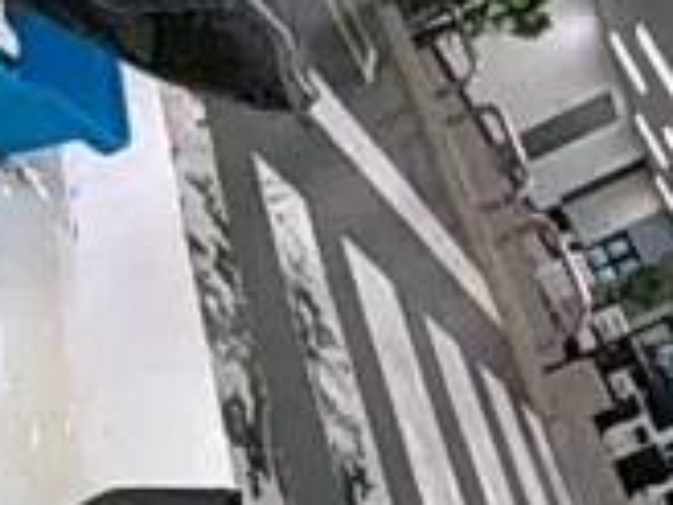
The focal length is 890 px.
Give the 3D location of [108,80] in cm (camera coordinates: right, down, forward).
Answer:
(-14.2, -11.2, 63.0)

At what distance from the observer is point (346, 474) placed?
291.5 cm

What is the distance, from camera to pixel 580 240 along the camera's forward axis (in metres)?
7.793

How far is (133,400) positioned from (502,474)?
4348mm

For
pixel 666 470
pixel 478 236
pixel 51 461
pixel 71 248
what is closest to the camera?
pixel 51 461

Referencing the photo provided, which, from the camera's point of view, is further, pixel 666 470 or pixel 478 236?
pixel 666 470

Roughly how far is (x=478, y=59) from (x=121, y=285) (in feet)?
24.547

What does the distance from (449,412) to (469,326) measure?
1.537 meters

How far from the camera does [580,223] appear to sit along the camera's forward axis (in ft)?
25.513

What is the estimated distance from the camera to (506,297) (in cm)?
717.8

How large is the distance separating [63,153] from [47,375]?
0.194 m

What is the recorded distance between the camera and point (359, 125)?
221.81 inches

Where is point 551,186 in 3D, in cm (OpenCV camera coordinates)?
(191.5, -58.8, 780.1)

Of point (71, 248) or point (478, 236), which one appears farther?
point (478, 236)

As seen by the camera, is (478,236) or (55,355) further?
(478,236)

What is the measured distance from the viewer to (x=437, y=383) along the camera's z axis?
14.489 feet

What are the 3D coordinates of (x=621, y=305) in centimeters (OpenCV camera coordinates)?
(253.8, 48.6, 770.2)

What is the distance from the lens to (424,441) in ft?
12.506

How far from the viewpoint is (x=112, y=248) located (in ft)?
2.266

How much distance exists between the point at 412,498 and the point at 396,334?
0.984 meters

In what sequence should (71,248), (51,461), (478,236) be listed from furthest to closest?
1. (478,236)
2. (71,248)
3. (51,461)

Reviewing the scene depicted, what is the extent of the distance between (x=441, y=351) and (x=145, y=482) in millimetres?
4273

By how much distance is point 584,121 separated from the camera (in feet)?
25.110
